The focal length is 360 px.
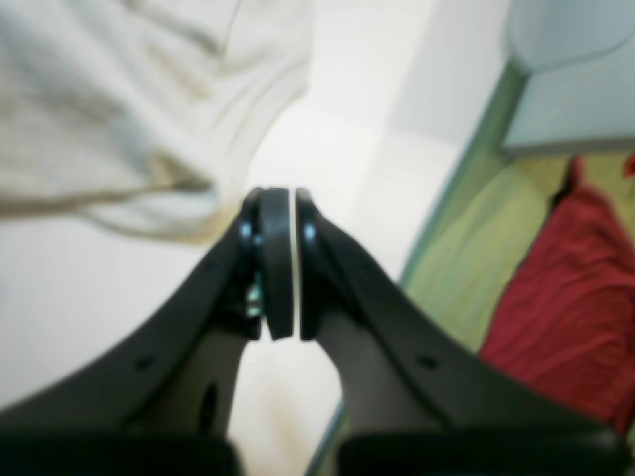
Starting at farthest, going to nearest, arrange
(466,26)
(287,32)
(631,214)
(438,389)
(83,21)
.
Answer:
1. (631,214)
2. (466,26)
3. (287,32)
4. (83,21)
5. (438,389)

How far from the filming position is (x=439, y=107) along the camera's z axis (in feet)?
1.26

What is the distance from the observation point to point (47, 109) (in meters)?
0.20

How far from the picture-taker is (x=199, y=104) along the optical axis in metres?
0.25

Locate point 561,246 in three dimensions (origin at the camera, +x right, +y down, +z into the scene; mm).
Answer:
(357, 12, 558)

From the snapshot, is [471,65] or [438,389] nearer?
[438,389]

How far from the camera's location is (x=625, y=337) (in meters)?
0.69

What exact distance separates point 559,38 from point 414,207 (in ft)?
0.94

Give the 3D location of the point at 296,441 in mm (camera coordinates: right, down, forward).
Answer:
(-20, 193, 341)

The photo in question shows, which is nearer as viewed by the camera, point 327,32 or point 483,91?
point 327,32

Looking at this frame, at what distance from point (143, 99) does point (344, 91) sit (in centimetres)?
16.7

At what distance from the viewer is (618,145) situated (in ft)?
1.22

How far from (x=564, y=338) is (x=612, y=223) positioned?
0.21m

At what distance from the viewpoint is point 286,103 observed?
0.29 m

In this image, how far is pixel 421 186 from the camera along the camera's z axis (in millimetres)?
387

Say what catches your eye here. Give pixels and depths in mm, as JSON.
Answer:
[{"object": "dark red cloth", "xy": [581, 291], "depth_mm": 606}]

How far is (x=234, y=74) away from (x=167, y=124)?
0.206ft

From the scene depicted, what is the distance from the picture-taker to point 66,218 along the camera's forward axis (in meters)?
0.21
